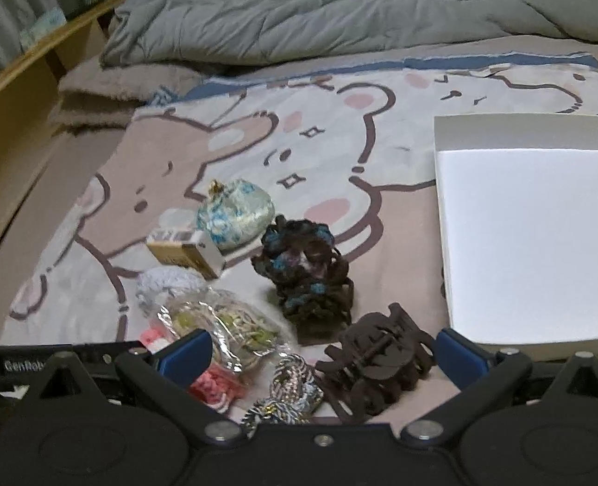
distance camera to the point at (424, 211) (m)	0.33
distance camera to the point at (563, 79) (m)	0.40
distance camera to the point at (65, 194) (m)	0.62
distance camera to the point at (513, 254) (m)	0.27
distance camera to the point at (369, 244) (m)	0.32
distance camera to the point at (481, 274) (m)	0.27
